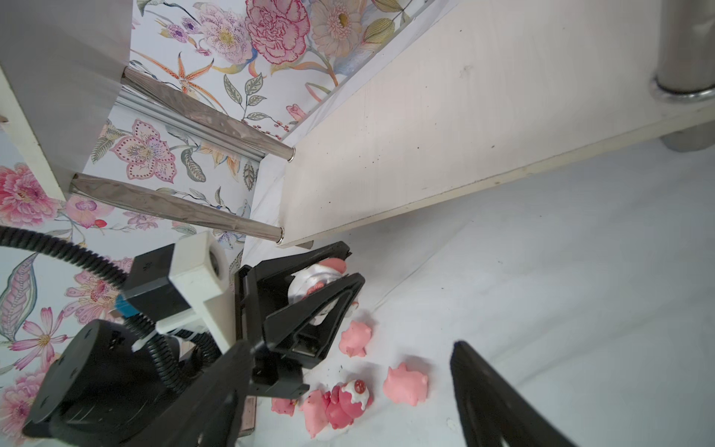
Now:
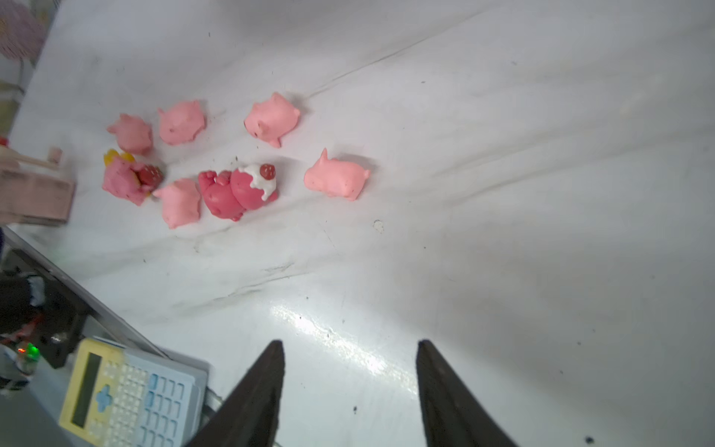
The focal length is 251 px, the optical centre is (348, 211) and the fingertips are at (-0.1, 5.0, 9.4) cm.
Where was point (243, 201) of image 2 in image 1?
[350, 413]
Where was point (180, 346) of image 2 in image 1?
out of view
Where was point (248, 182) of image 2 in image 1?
[349, 399]
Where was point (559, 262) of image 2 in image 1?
out of view
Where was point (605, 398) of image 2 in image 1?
out of view
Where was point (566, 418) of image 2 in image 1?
out of view
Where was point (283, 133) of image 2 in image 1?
[364, 344]
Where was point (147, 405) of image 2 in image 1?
out of view
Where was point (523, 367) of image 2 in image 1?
out of view
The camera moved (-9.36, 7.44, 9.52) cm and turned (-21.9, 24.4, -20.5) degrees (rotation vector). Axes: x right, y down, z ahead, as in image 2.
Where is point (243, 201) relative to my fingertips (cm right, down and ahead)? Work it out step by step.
Same point in image 1: (350, 413)
Lens distortion: small, but non-square pixels can throw off triangulation
Depth ≈ 20.6 cm
Right of the camera = (x - centre x) · depth / focal length = (243 - 348) · 20.6 / 251 = -8.6 cm
Down from the camera = (y - centre y) · depth / focal length = (201 - 211) · 20.6 / 251 = -0.8 cm
Offset = (right, down, depth) - fingertips = (-8.6, -0.8, 20.6) - (-0.1, 5.0, 9.4) = (-8.5, -5.8, 11.2) cm
Between the fingers? no
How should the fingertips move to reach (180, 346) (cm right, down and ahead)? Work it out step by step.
Same point in image 1: out of view, so can't triangulate
Depth ≈ 23.9 cm
Right of the camera ≈ -16.0 cm
Down from the camera ≈ 12.1 cm
Offset = (right, down, depth) - fingertips = (-16.0, 12.1, 23.9) - (-0.1, 5.0, 9.4) = (-15.9, 7.1, 14.5) cm
Between the fingers? no
